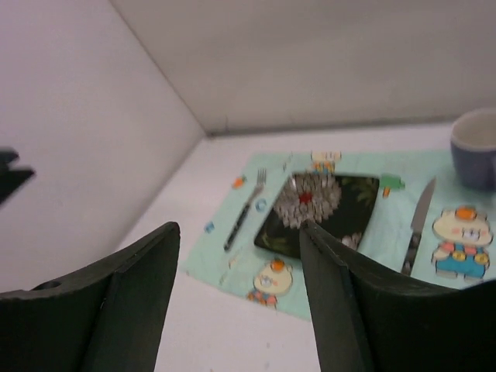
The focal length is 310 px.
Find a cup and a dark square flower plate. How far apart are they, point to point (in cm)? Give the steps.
Cup: at (474, 131), depth ≈ 44.5 cm
Dark square flower plate: at (338, 201), depth ≈ 56.6 cm
Offset in the image plane ≈ 20.0 cm
Depth offset = 56.6 - 44.5 = 12.1 cm
Total distance = √(offset in the image plane² + depth offset²) = √(20.0² + 12.1²) = 23.4 cm
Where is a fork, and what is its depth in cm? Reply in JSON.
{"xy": [262, 172], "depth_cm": 74.8}
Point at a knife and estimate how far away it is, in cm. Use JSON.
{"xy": [424, 201], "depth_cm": 49.3}
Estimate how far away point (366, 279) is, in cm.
7.8
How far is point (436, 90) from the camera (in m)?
0.588
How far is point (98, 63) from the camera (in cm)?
77.7
